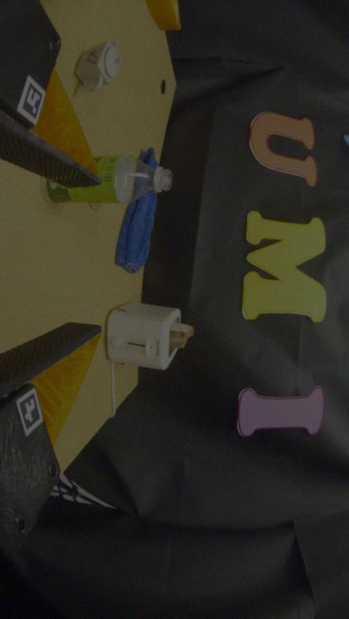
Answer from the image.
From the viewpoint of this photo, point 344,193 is 79.2 cm away.
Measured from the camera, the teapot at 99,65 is 27.0 cm away.
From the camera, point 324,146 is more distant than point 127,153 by 23.5 cm.
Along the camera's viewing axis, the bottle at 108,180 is 28.2 cm out.
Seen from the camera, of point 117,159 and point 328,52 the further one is point 328,52.
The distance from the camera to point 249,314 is 78.2 cm.
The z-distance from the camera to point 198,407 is 76.8 cm.
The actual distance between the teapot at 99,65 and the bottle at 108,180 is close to 21.3 cm.
